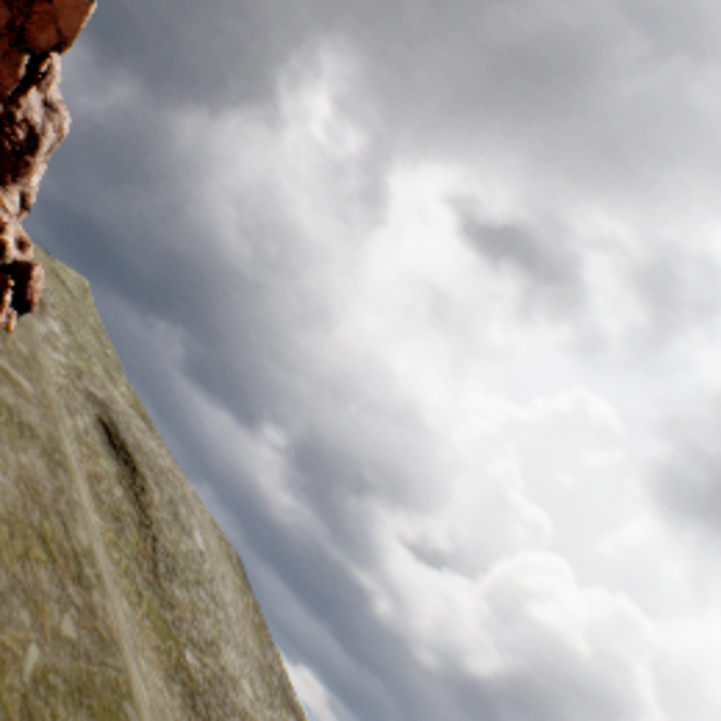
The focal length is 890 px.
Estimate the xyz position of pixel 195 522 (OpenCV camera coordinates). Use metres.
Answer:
(-9.40, 8.43, 49.89)

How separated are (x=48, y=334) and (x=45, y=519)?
30.3m

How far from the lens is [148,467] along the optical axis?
159ft

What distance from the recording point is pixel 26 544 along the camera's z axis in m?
19.0

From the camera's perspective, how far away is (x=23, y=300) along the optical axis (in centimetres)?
2419

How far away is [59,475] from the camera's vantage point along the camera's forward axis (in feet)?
73.4

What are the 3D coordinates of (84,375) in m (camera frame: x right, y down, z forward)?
(-16.23, 0.57, 50.74)

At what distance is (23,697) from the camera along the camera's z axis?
1658 cm

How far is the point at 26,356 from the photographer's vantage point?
24.0 metres

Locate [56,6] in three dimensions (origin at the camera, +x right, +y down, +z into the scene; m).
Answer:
(-8.73, -10.09, 23.33)

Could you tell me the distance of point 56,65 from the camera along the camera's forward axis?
2732 centimetres

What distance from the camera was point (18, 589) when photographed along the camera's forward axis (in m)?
18.0

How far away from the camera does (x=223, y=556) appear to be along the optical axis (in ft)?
205
